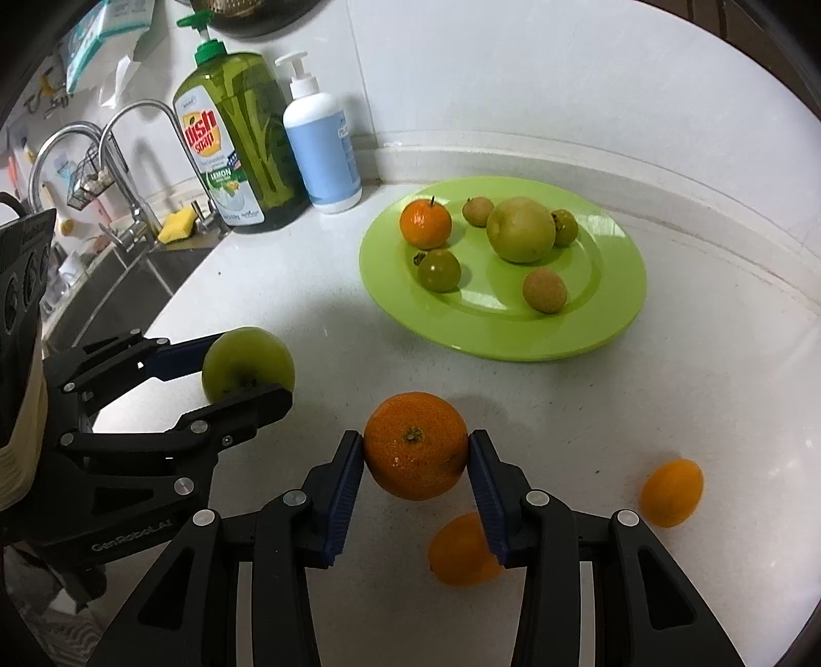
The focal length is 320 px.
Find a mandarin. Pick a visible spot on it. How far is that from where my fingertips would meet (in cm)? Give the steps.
Where the fingertips would meet: at (417, 439), depth ≈ 12.9 cm
Mandarin: at (415, 445), depth ≈ 10.3 cm
Forward = object depth - fingertip depth = 10.3 - 12.9 = -2.6 cm
Right of the fingertips ≈ -0.1 cm
Down from the fingertips ≈ -0.5 cm
Straight-line distance = sqrt(forward^2 + right^2 + down^2) = sqrt((-2.6)^2 + (-0.1)^2 + (-0.5)^2) = 2.6 cm
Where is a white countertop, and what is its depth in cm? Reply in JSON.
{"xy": [267, 287], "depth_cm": 25.6}
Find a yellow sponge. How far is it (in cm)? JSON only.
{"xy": [177, 226], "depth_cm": 40.3}
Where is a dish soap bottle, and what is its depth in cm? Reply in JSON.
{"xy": [234, 138], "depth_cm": 21.6}
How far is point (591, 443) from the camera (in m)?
0.14
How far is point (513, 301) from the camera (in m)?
0.20
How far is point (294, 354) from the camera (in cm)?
20.6
